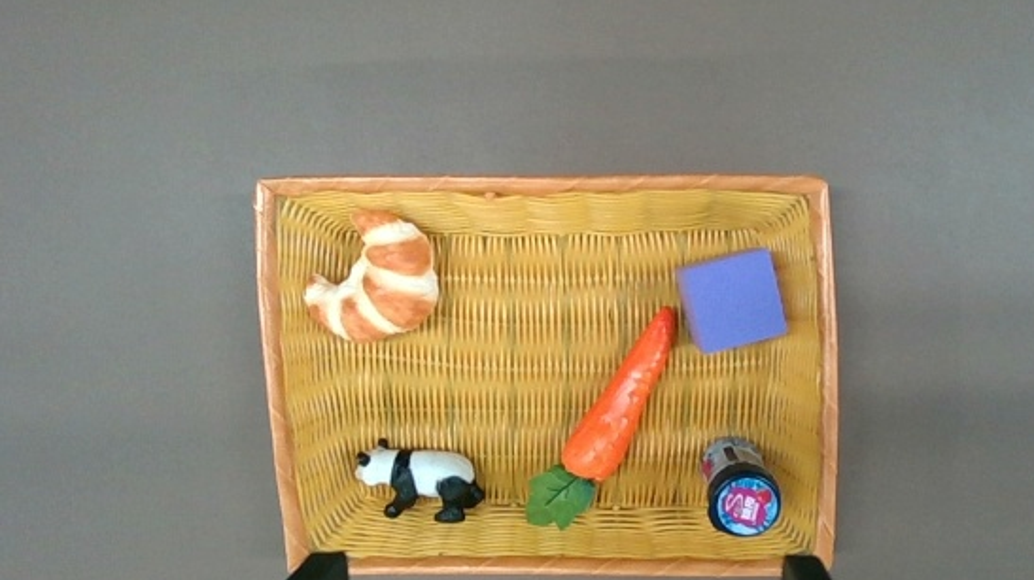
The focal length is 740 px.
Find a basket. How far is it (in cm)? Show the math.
Location: (556, 267)
Opposite edges: (268, 378), (837, 375)
Apparent size = sqrt((837 - 268)^2 + (378 - 375)^2) = 569 px
Real size ≈ 39.6 cm
Distance from the camera = focal length * real size / apparent size = 740 * 39.6 / 569 = 51.5 cm
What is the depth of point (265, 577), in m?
0.59
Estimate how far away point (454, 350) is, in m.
0.57
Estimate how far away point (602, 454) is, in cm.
54.0
